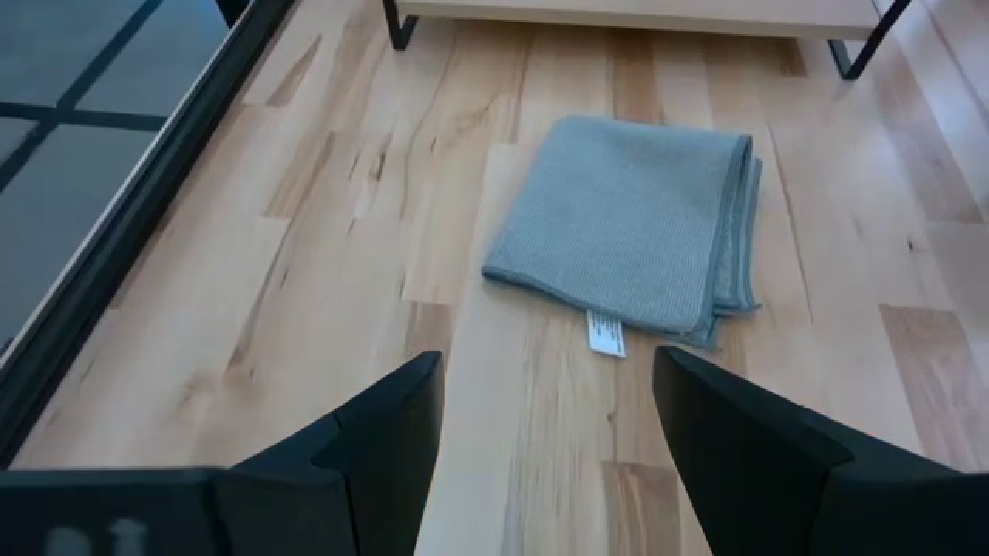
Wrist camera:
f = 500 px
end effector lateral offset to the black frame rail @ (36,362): 281 millimetres left.
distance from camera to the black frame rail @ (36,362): 289 millimetres.
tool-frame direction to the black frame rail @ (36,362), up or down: Down.
